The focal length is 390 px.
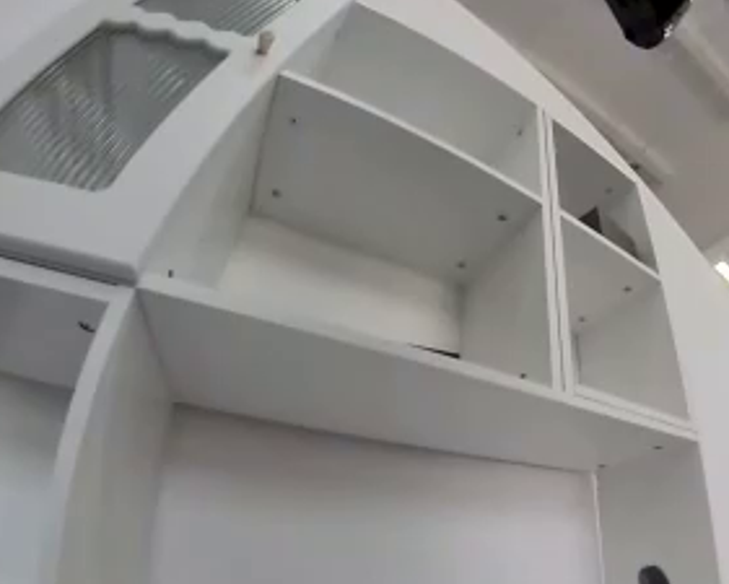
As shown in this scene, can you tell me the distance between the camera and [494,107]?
2.519ft

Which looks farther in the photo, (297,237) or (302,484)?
(297,237)

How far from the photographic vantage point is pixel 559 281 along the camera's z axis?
0.45 m

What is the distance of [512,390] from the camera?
1.164 ft

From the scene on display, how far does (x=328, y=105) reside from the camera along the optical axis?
0.51 m

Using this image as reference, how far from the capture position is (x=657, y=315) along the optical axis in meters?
0.54

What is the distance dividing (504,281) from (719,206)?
5360 mm

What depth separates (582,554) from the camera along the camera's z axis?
1.557 ft

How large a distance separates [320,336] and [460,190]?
0.34 meters

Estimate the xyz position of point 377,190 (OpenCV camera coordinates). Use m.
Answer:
(0.015, -0.145, 0.605)

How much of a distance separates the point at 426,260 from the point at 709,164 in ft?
16.95

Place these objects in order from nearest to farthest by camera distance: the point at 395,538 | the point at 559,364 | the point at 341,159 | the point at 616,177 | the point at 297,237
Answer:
the point at 559,364 → the point at 395,538 → the point at 341,159 → the point at 297,237 → the point at 616,177

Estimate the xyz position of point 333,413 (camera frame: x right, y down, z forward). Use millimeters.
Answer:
(-41, 138, 461)

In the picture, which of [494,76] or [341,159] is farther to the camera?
[494,76]

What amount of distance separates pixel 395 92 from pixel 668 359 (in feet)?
2.32

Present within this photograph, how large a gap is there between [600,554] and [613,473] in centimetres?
15.1

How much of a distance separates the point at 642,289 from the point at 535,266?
29.7 centimetres

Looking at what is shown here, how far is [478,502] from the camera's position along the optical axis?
49.8 centimetres

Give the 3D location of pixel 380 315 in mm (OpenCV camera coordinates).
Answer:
(23, 35, 633)

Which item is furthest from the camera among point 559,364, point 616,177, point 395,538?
point 616,177

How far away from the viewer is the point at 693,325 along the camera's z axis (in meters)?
0.99

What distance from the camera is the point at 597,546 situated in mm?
483
